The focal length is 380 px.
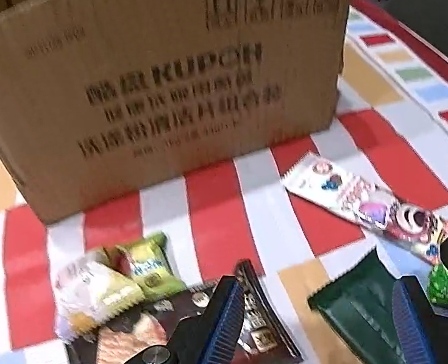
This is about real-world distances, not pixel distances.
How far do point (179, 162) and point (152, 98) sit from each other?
0.059 meters

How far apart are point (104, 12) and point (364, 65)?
27.8cm

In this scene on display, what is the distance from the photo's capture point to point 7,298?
217 mm

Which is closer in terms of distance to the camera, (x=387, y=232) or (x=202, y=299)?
(x=202, y=299)

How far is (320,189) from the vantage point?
9.43 inches

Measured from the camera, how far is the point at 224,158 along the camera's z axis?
27.0cm

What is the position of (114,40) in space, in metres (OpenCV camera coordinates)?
(-0.059, -0.070, 0.176)

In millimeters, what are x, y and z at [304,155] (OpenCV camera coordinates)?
(59, -19, 272)

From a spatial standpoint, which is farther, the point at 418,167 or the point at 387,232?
the point at 418,167

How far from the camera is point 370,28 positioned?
40.9 centimetres

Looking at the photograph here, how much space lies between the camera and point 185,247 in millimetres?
231

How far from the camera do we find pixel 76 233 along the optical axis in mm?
246

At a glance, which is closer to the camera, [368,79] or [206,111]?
[206,111]

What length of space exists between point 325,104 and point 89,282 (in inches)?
7.77

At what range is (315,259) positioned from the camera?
0.707 ft

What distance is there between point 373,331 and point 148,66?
18.3 cm

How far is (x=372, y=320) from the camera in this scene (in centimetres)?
17.5
